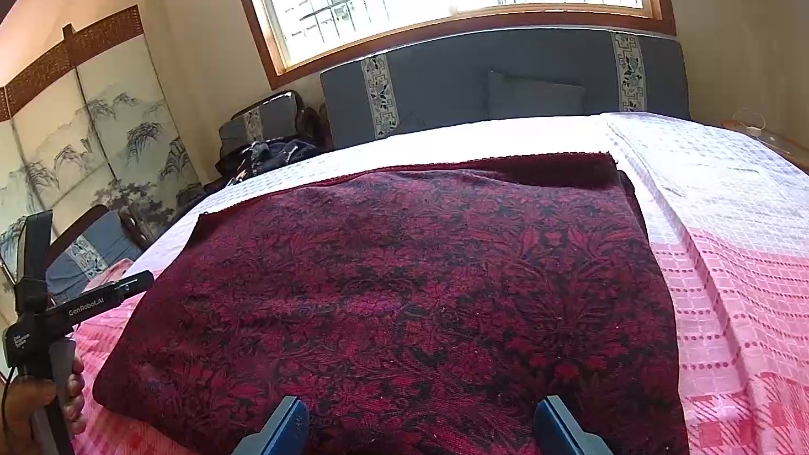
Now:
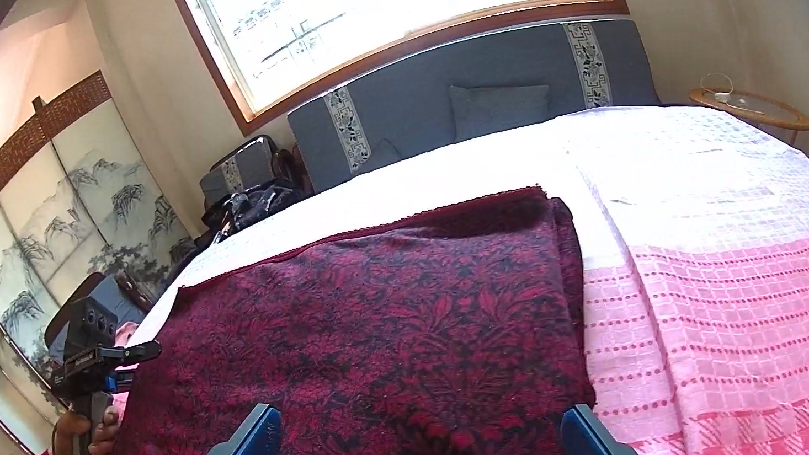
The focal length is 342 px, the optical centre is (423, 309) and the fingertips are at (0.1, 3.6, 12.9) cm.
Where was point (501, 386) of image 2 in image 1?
[602, 317]
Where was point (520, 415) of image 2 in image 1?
[624, 344]
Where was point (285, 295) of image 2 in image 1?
[337, 212]
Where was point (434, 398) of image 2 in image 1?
[533, 325]
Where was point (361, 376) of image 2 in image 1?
[443, 290]
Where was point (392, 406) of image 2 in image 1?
[485, 325]
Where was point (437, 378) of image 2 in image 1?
[534, 304]
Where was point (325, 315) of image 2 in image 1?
[390, 232]
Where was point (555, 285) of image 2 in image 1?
[641, 233]
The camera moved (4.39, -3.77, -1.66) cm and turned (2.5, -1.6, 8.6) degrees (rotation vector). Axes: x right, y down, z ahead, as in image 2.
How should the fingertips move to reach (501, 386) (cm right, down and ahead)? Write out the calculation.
Same point in image 1: (602, 317)
Lens distortion: too large to triangulate
Estimated depth ≈ 14.0 cm
Right of the camera ≈ 3.4 cm
Down from the camera ≈ 3.3 cm
Offset = (right, down, depth) - fingertips = (3.4, 3.3, 14.0) - (0.1, 3.6, 12.9) = (3.3, -0.3, 1.1) cm
Is that point where the fingertips would close? maybe
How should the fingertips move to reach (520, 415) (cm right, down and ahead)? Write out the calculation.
Same point in image 1: (624, 344)
Lens distortion: too large to triangulate
Estimated depth ≈ 12.8 cm
Right of the camera ≈ 3.9 cm
Down from the camera ≈ 4.2 cm
Offset = (right, down, depth) - fingertips = (3.9, 4.2, 12.8) - (0.1, 3.6, 12.9) = (3.8, 0.6, -0.1) cm
Is that point where the fingertips would close? maybe
